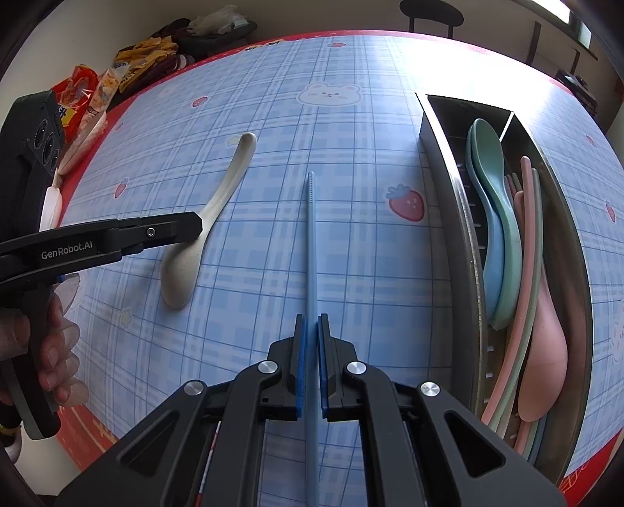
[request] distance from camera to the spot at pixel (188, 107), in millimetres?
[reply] 259 millimetres
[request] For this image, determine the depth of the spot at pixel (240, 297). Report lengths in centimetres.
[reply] 14.5 centimetres
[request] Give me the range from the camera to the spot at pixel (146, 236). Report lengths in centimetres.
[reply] 11.6 centimetres
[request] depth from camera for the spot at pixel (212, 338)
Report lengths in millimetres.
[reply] 139 millimetres
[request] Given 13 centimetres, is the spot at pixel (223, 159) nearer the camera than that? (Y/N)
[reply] N
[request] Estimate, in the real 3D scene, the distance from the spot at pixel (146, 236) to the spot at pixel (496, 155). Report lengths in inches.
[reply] 9.3 inches
